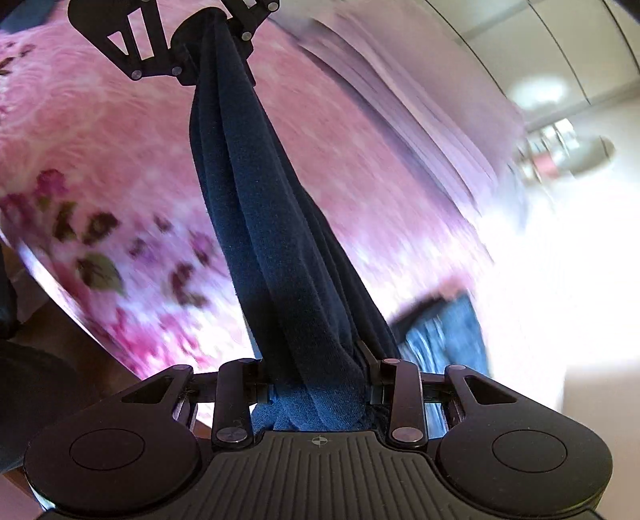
Prompt: Length of the straight line joining the surface at (109, 124) and the surface at (267, 92)?
Response: 35.4 cm

Prompt: Length of the straight line joining the surface at (331, 210) and the surface at (261, 335)?
Response: 49.0 cm

Prompt: Length of the straight line joining the surface at (89, 303) and the surface at (447, 158)?
Response: 91.8 cm

Prompt: the depth at the surface at (413, 328)?
Response: 61.0 cm

Prompt: Give me the range from the camera to the surface at (261, 335).
Response: 9.9 cm

Prompt: How far does the surface at (447, 158) lie from the point of view of this shot?
Response: 76.9 cm

Prompt: How much extra distance from the camera does the surface at (109, 124) have compared with the surface at (89, 303)?
Response: 4.6 cm

